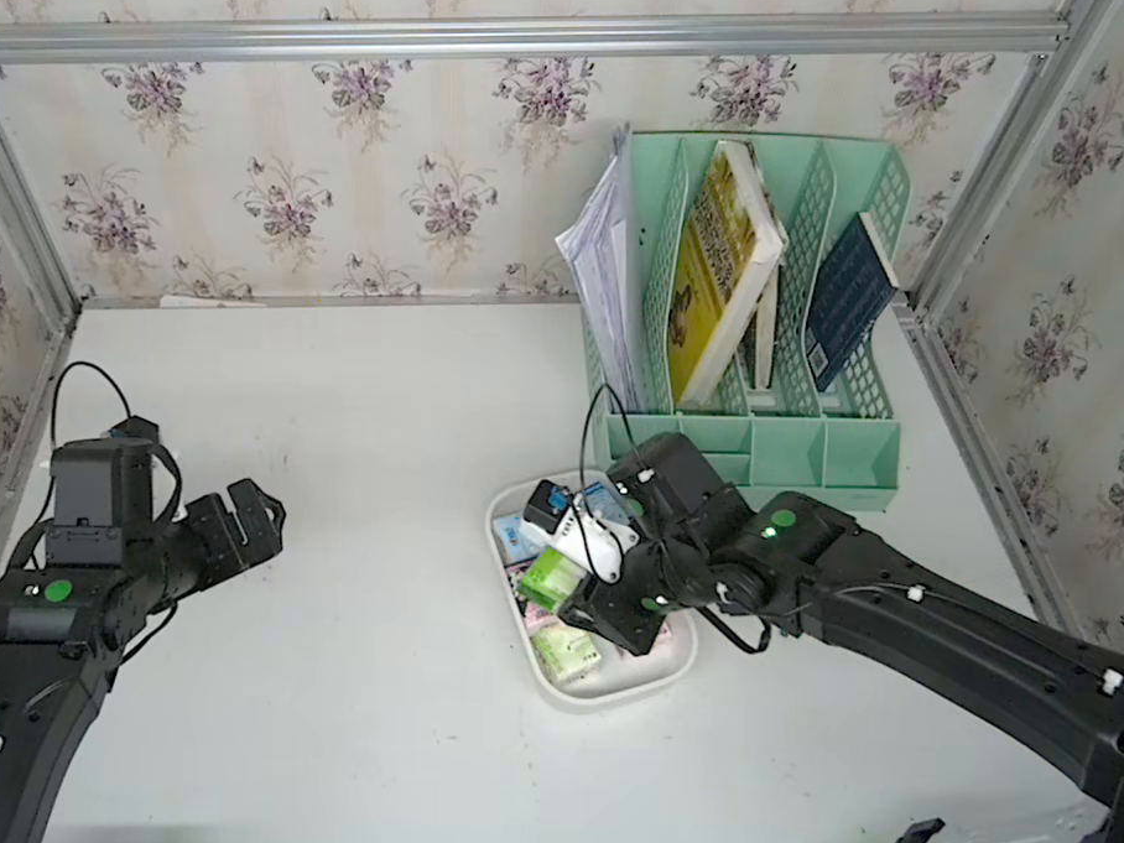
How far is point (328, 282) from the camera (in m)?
1.251
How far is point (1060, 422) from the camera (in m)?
1.029
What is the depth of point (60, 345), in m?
1.247
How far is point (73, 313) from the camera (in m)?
1.242
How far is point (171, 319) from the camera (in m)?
1.247
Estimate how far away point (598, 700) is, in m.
0.822
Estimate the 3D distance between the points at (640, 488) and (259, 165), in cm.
69.9
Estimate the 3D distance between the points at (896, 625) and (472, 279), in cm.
81.3
